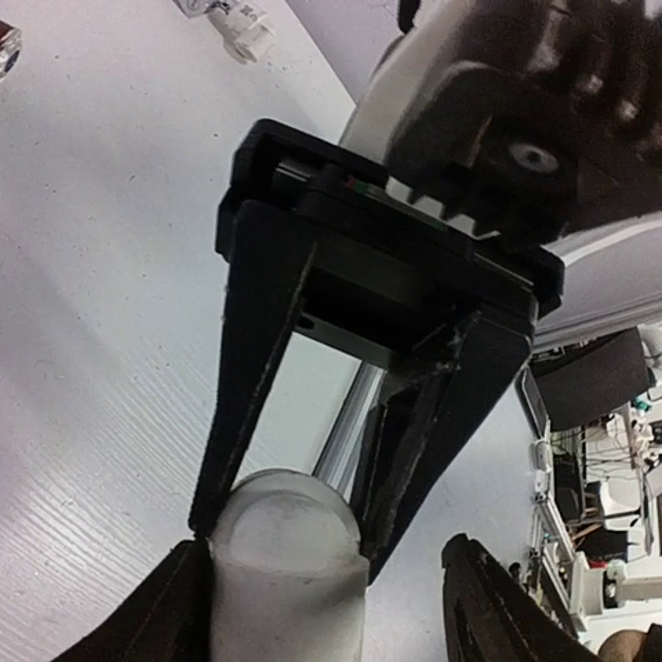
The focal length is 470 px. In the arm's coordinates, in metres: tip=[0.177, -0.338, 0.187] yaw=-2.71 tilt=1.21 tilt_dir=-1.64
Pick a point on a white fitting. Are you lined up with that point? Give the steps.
White fitting: at (288, 564)
Where the gripper would land if lowered vertically: (52, 534)
Offset right in the picture ≈ -0.014 m (measured in the arm's xy plane; from this camera angle, the point appears right of the landing spot)
Offset up in the picture ≈ -0.001 m
Picture right, in the arm's axes = (cos(yaw), sin(yaw)) = (cos(-2.71), sin(-2.71)) = (-0.908, -0.418)
Picture up, in the arm's axes = (-sin(yaw), cos(yaw)) = (0.418, -0.908)
Move = offset right × picture right + offset up × picture up = -0.014 × (-0.908, -0.418) + (-0.001) × (0.418, -0.908) = (0.012, 0.007) m
Goal = tip + move = (0.177, -0.338) + (0.012, 0.007) = (0.189, -0.331) m
Distance to move = √(0.012² + 0.007²) = 0.014 m
Lined up (within 0.02 m)? 0.014 < 0.02, so yes
